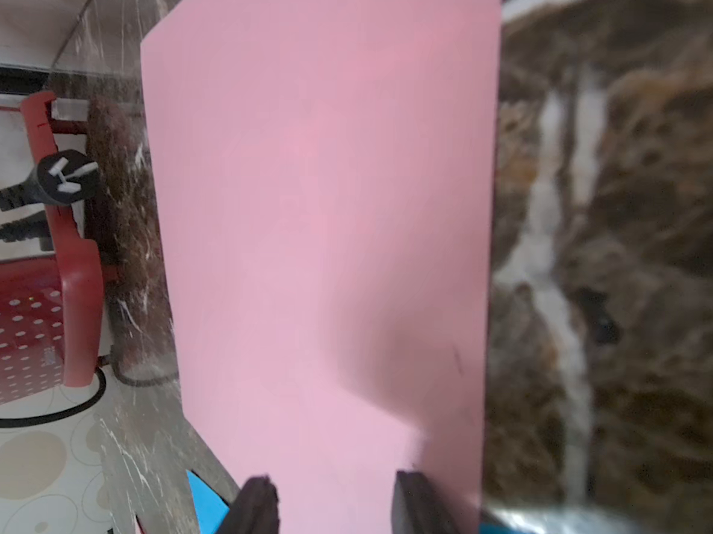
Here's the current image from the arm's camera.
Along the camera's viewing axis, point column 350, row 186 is 98 millimetres out.
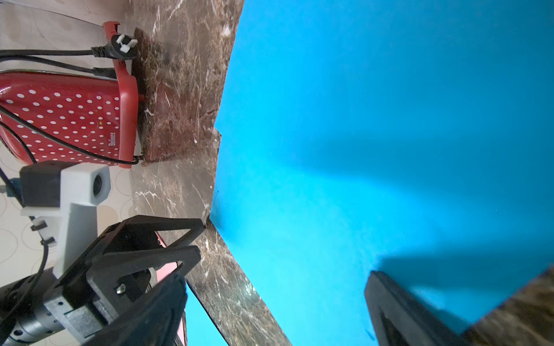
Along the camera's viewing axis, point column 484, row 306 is 70 millimetres out.
